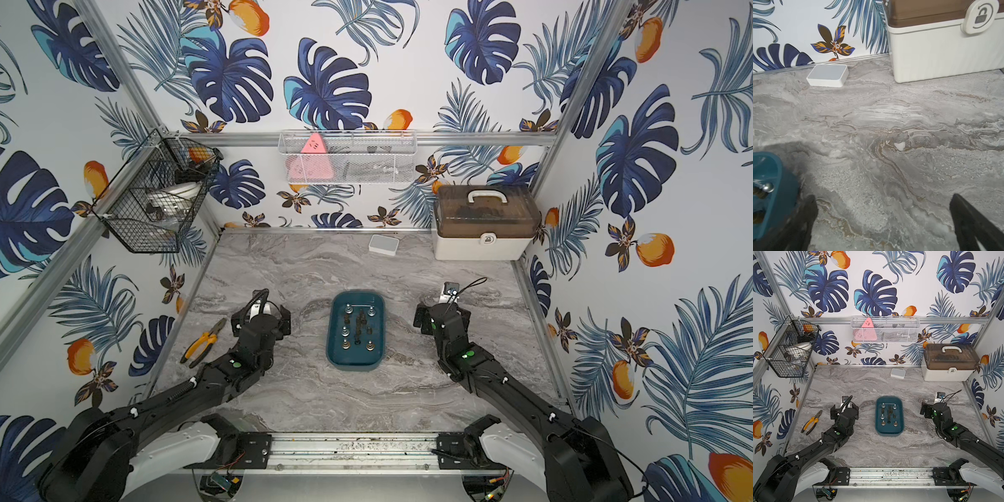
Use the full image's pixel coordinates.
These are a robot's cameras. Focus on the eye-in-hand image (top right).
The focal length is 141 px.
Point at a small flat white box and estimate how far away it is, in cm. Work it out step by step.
Position in the image: (828, 74)
Opposite edges: (807, 75), (847, 75)
Apparent size = 847 - 807 = 40 px
Real size ≈ 11.6 cm
Depth = focal length * real size / apparent size = 141 * 11.6 / 40 = 40.9 cm
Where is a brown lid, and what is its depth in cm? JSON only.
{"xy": [929, 11], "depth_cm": 25.6}
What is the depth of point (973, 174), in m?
0.24
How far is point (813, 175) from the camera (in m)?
0.26
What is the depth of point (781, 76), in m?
0.46
